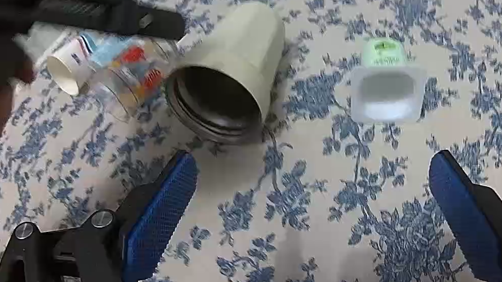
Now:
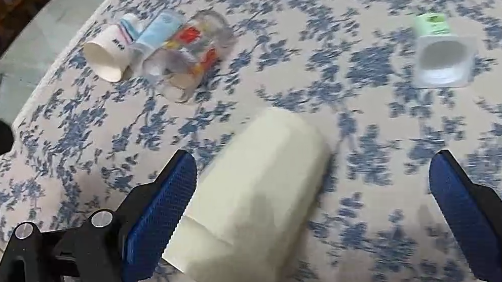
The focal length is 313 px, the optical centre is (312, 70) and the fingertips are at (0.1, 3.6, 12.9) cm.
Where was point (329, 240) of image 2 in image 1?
[236, 279]
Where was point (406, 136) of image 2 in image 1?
[336, 177]
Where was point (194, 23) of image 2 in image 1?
[140, 43]
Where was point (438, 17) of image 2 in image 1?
[388, 44]
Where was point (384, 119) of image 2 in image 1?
[314, 156]
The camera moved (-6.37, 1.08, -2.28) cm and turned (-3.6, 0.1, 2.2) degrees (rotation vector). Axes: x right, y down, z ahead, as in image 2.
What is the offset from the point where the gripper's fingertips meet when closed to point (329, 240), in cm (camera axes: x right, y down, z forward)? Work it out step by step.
In image 1: (236, 279)
Lens distortion: too large to triangulate
Depth ≈ 21.6 cm
Right of the camera ≈ 1.3 cm
Down from the camera ≈ 13.1 cm
From the fingertips = (right, down, depth) - fingertips = (1.3, 13.1, 21.6) - (0.1, 3.6, 12.9) = (1.2, 9.5, 8.7) cm
If I closed now, would that point be between the fingertips? no
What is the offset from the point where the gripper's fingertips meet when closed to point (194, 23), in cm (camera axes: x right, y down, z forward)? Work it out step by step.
In image 1: (140, 43)
Lens distortion: too large to triangulate
Depth ≈ 34.1 cm
Right of the camera ≈ -13.7 cm
Down from the camera ≈ -5.4 cm
From the fingertips = (right, down, depth) - fingertips = (-13.7, -5.4, 34.1) - (0.1, 3.6, 12.9) = (-13.8, -9.0, 21.2) cm
If I closed now, would that point be between the fingertips? no
